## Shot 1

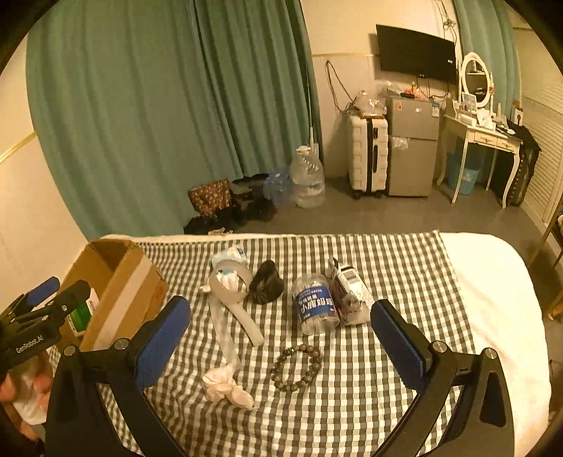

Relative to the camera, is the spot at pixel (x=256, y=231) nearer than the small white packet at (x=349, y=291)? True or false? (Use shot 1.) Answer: False.
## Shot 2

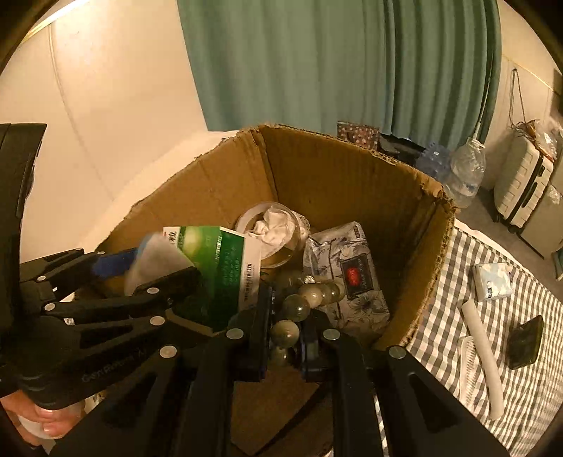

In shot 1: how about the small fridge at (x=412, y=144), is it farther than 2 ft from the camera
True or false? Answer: True.
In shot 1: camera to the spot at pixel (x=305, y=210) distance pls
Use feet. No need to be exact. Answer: 5 ft.
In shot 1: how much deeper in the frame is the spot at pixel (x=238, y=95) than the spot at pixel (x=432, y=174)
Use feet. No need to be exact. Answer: 1 ft.
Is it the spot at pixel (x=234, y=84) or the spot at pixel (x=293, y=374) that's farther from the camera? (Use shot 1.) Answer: The spot at pixel (x=234, y=84).
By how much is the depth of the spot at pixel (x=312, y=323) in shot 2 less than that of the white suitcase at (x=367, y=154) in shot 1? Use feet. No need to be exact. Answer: 4 ft.
